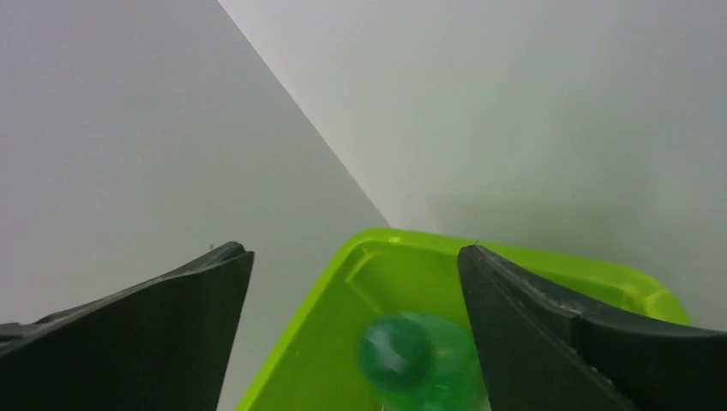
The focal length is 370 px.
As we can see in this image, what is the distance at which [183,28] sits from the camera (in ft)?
1.277

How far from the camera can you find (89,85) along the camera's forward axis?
13.73 inches

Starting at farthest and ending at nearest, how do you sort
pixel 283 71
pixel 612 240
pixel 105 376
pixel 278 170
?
pixel 278 170
pixel 283 71
pixel 612 240
pixel 105 376

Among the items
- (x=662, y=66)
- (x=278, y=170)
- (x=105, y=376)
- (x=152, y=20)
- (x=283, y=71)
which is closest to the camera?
(x=105, y=376)

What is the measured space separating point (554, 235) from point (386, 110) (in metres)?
0.207

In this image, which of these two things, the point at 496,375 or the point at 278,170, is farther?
the point at 278,170

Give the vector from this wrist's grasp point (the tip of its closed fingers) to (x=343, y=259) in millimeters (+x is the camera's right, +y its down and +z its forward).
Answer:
(-16, 41, 249)

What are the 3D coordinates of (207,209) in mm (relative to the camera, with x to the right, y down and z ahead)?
(-181, 5, 438)

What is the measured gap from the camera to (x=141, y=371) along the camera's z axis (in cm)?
7.5

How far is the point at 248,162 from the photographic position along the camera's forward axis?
456 mm

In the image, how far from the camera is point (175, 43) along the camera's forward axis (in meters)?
0.387

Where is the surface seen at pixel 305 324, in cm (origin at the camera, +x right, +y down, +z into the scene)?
(-5.5, 12.0, 37.1)

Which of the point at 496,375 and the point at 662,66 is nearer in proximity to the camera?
the point at 496,375

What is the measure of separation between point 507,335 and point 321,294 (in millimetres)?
298

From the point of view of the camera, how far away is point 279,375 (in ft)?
1.156

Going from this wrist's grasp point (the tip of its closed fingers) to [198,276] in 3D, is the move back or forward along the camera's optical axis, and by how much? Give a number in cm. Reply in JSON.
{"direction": "back", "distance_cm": 4.7}

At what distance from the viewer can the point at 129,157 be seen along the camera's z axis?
37.9 cm

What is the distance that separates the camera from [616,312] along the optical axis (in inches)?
3.13

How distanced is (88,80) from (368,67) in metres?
0.265

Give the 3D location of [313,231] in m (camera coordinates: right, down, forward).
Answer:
(-0.068, 0.038, 0.535)

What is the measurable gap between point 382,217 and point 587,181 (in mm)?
336

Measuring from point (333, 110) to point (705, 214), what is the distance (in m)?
0.351

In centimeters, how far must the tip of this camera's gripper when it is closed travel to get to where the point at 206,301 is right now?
6.0

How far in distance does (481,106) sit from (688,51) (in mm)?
131

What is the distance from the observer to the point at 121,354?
69 mm

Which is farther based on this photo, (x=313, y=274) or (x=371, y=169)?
(x=313, y=274)

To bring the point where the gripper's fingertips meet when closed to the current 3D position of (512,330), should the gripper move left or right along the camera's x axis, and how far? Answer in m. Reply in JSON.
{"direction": "right", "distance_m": 0.043}
